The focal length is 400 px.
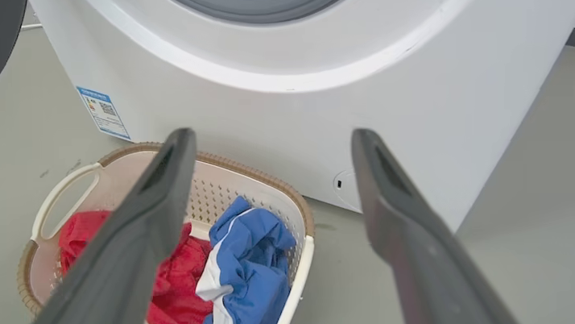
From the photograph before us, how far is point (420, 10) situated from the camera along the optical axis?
345mm

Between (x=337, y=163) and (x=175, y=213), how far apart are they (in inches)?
17.60

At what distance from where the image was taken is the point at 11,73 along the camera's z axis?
88.2 centimetres

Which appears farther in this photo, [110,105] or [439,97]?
[110,105]

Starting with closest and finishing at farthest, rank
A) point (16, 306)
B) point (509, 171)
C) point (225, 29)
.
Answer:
point (225, 29) < point (16, 306) < point (509, 171)

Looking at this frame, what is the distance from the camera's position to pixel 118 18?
47.6 centimetres

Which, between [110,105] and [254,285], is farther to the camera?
[110,105]

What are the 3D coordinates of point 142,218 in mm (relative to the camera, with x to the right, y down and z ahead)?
(-31, 12, 84)

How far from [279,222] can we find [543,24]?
0.345 metres

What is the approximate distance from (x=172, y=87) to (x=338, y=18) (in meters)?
0.258

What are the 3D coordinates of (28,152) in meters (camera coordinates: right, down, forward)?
(-0.500, -0.017, 0.735)

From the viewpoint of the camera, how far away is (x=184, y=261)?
1.700 feet

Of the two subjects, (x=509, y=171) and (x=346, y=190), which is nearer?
(x=346, y=190)

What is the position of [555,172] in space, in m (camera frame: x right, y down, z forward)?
(0.447, 0.017, 0.687)

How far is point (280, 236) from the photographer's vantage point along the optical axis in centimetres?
50.9

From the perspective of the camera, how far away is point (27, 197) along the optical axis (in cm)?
67.3

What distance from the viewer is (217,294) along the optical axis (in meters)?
0.447

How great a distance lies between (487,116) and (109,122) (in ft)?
1.906

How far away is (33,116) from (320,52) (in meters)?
0.686

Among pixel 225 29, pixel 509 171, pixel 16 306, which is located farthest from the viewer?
pixel 509 171

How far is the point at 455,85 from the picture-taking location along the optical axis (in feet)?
1.231

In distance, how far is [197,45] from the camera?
0.477 meters

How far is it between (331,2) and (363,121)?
0.453ft
